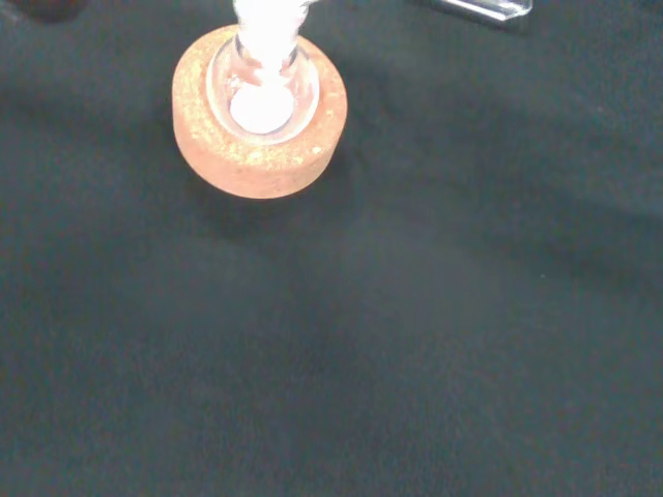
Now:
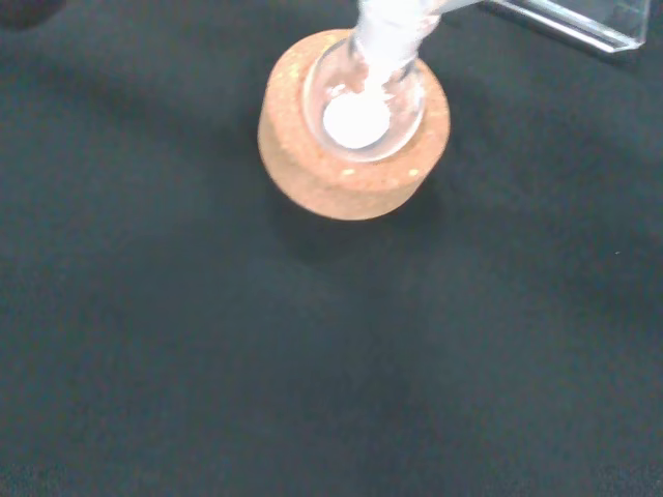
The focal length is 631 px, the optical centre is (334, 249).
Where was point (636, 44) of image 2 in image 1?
[525, 10]
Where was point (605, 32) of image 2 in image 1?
[496, 2]
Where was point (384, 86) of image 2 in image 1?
[281, 73]
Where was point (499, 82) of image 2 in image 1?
[399, 58]
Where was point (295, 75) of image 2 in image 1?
[197, 70]
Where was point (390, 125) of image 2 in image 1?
[293, 109]
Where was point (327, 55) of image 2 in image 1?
[222, 51]
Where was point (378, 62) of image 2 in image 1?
[264, 53]
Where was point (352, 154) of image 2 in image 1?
[258, 139]
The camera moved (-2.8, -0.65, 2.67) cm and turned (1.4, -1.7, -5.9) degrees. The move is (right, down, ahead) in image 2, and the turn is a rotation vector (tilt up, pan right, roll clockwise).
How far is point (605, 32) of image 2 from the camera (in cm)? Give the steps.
In image 1: (496, 2)
Lens distortion: small
Corrected for the turn = (496, 2) rotated by (-1.4, 1.7, 5.9) degrees = (538, 36)
Disparity in x = 538 - 605 = -67 px
Pixels from centre = 538 - 334 = 204 px
Depth = (focal length × move right - pixels from centre × move ahead) / disparity = (631 × (-2.8) - 204 × 2.67) / (-67) = (-1766.8 - 544.68) / (-67) = -2311.48 / (-67) = 34.5 cm
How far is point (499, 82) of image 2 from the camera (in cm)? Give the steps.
In image 1: (399, 58)
Lens distortion: small
Corrected for the turn = (399, 58) rotated by (-1.4, 1.7, 5.9) degrees = (436, 83)
Disparity in x = 436 - 499 = -63 px
Pixels from centre = 436 - 334 = 102 px
Depth = (focal length × move right - pixels from centre × move ahead) / disparity = (631 × (-2.8) - 102 × 2.67) / (-63) = (-1766.8 - 272.34) / (-63) = -2039.14 / (-63) = 32.4 cm
